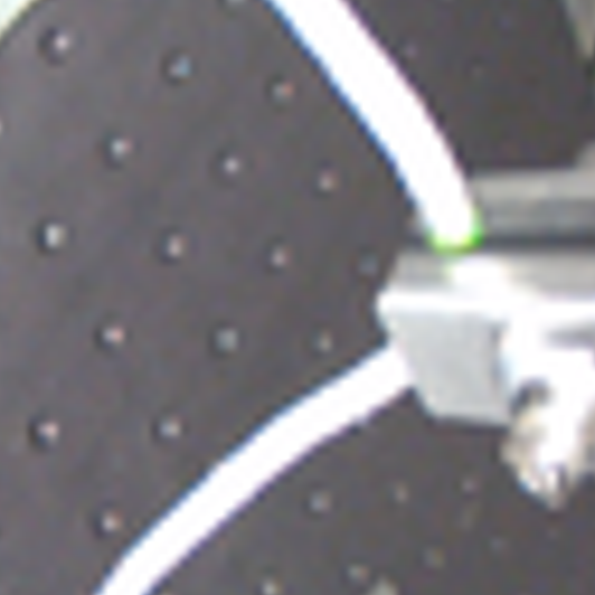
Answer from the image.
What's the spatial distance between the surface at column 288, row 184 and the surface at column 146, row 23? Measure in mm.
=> 57 millimeters
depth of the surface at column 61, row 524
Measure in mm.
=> 244 millimeters
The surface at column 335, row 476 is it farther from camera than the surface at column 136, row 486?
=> yes
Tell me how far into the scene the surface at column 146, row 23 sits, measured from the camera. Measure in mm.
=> 261 millimeters
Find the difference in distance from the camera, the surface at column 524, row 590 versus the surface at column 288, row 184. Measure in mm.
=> 76 millimeters
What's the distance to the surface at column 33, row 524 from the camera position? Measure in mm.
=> 239 millimeters
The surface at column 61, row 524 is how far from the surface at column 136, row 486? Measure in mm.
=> 23 millimeters
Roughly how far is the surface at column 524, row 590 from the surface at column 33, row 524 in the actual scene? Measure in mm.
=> 203 millimeters
